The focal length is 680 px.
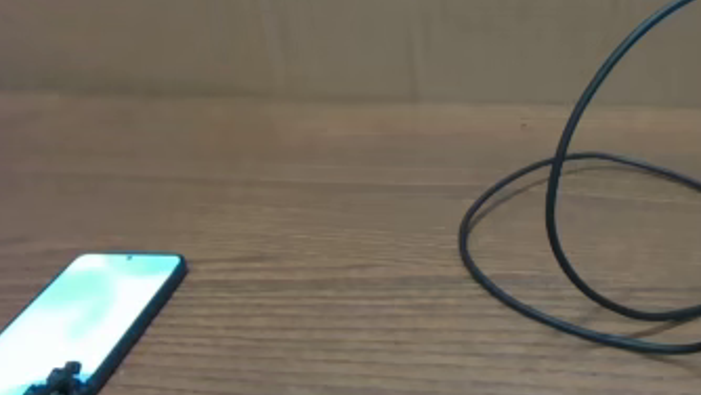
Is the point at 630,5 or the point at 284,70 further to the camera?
the point at 284,70

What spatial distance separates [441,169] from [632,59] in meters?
0.20

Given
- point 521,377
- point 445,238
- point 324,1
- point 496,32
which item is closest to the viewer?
point 521,377

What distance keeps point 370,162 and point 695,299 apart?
10.63 inches

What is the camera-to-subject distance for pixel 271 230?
0.47 metres

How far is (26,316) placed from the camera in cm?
41.8

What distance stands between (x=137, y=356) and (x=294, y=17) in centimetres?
36.7

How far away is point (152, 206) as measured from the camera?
527mm

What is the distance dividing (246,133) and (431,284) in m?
0.28

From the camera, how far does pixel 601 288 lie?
0.37 m

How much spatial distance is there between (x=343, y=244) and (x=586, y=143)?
0.22 m

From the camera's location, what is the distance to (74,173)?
595mm

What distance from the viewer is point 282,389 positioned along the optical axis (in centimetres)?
34.6

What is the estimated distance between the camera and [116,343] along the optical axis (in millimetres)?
384

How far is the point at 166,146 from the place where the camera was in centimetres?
61.9

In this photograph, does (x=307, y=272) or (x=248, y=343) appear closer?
(x=248, y=343)

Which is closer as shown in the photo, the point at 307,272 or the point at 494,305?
the point at 494,305

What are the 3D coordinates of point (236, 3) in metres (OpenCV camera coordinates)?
(-0.105, -0.183, 0.657)

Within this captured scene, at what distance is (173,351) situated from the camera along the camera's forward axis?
0.38 metres

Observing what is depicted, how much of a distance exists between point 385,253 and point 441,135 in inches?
6.70

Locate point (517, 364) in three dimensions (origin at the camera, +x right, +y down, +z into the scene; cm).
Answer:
(8.3, 8.3, 33.3)

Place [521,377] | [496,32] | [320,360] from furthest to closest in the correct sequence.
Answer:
[496,32] → [320,360] → [521,377]

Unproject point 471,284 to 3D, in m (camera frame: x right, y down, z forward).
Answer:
(0.071, 0.051, 0.393)
